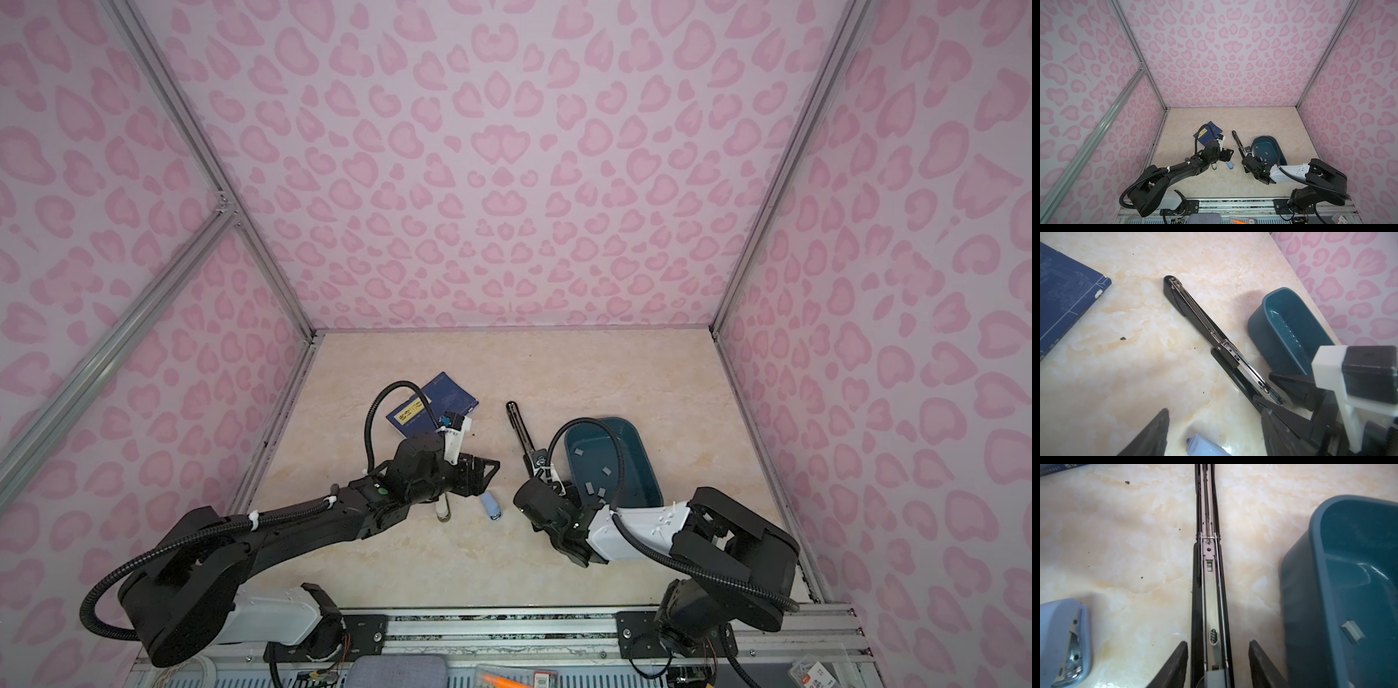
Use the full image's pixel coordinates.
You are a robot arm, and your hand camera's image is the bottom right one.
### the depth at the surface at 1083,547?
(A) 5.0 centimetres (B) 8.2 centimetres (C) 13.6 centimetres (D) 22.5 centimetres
C

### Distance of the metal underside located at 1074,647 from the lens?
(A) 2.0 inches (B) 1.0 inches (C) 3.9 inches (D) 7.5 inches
C

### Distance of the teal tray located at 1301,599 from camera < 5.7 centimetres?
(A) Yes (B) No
B

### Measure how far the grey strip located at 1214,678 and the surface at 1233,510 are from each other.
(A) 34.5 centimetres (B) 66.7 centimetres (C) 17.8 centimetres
C

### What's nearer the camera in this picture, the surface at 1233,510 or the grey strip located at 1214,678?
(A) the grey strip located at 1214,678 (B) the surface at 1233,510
A

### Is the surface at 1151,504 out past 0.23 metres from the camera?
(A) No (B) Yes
A

